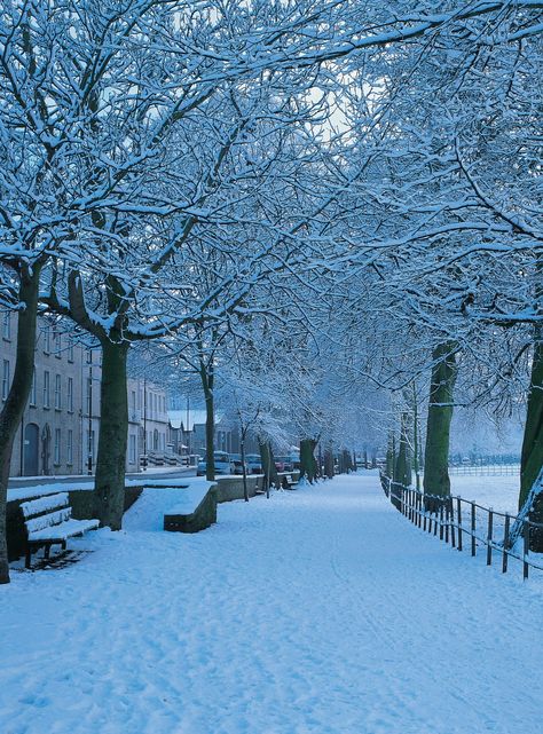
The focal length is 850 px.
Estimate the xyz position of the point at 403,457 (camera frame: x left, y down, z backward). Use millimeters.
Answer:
(-6086, 4163, -38906)

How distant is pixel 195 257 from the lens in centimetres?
1529

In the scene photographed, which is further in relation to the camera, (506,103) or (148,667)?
(506,103)

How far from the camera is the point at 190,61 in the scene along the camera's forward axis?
9.42 m

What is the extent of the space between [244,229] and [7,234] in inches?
204

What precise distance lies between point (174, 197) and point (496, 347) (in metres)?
6.17

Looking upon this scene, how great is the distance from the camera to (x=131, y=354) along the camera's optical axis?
1038 inches

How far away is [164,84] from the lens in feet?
33.6

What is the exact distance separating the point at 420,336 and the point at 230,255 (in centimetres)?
470

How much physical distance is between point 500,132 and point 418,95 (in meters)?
2.48

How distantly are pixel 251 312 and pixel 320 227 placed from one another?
1.82 m

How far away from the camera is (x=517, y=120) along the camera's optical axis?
12.1 meters

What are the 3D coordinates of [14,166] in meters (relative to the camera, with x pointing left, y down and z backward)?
(2.73, -2.13, -8.98)

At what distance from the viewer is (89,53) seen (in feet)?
34.4

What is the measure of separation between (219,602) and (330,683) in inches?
137

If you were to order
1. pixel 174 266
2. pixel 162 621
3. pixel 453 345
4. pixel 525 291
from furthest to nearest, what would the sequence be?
pixel 453 345 → pixel 174 266 → pixel 525 291 → pixel 162 621

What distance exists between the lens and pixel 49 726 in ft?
16.8

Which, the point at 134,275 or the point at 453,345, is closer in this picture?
the point at 134,275

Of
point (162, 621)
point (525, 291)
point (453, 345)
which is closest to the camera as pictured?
point (162, 621)

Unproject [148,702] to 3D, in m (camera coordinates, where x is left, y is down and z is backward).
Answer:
(0.83, 2.28, -5.73)

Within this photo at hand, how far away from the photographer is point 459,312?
12.2 metres

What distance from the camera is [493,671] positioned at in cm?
692
